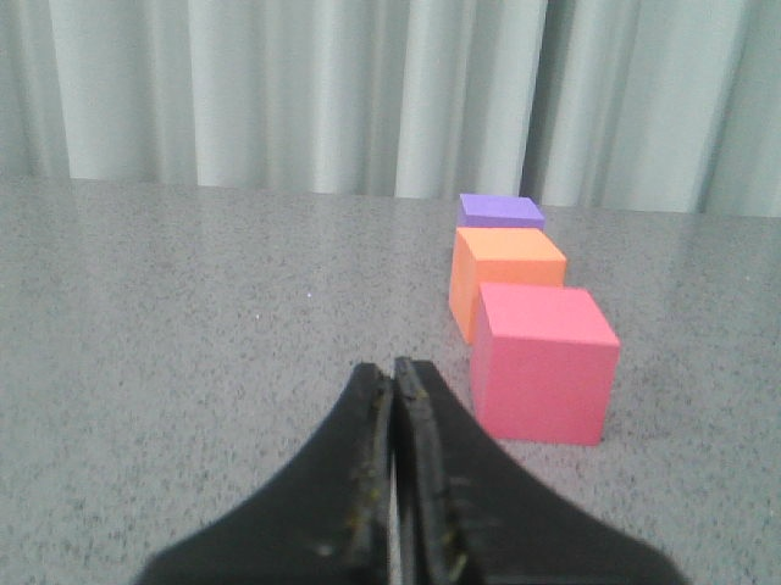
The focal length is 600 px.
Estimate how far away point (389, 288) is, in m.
0.467
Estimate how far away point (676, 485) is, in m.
0.287
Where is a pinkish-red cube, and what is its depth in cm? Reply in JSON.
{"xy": [546, 344], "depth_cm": 28.6}
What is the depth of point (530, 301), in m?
0.319
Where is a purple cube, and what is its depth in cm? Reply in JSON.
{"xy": [481, 210], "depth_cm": 46.8}
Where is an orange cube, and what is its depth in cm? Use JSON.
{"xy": [489, 255], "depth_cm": 37.6}
